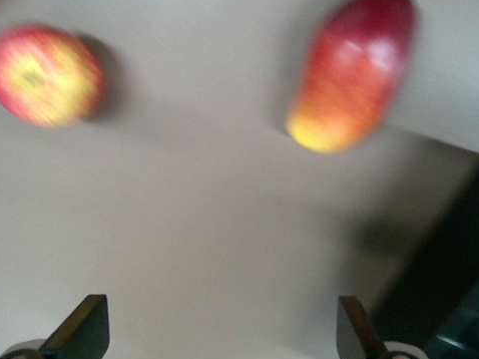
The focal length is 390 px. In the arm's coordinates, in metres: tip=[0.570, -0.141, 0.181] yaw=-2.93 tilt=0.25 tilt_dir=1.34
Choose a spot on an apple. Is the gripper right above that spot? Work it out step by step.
Apple: pixel (46, 77)
Where the gripper would land: (257, 174)
Offset right in the picture ≈ -0.143 m
Offset up in the picture ≈ 0.090 m
Picture right, in the arm's axes = (cos(yaw), sin(yaw)) = (cos(-2.93), sin(-2.93)) = (-0.978, -0.210)
Picture up, in the arm's axes = (-sin(yaw), cos(yaw)) = (0.210, -0.978)
Move = offset right · picture right + offset up · picture up = -0.143 · (-0.978, -0.210) + 0.090 · (0.210, -0.978) = (0.159, -0.058) m
Target = tip + move = (0.570, -0.141) + (0.159, -0.058) = (0.729, -0.199) m
Distance to move = √(0.159² + (-0.058)²) = 0.169 m
Lined up (within 0.02 m)? 0.169 ≥ 0.02, so no
